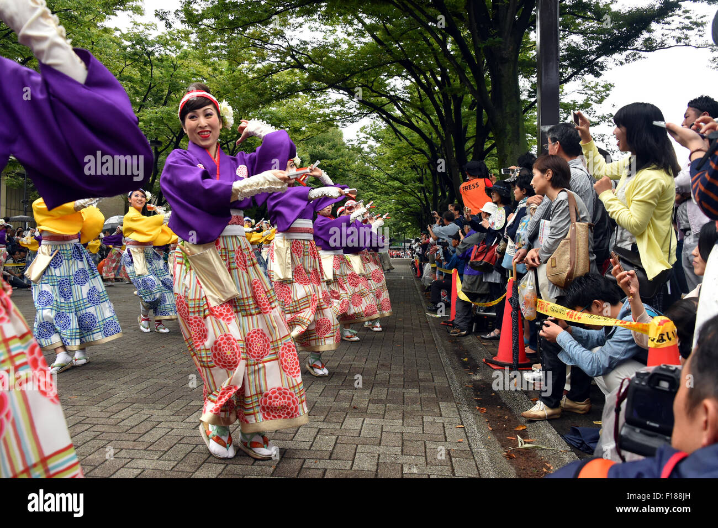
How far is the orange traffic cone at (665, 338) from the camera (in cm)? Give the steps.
Edge pixels: (663, 316), (663, 364)
Physical span ≈ 23.7 cm
Span in the image = 364 − 316 = 48 px
Focal length ≈ 530 px
Distance from the camera = focal length × physical span / span in the image = 530 × 23.7 / 48 = 261.7 cm
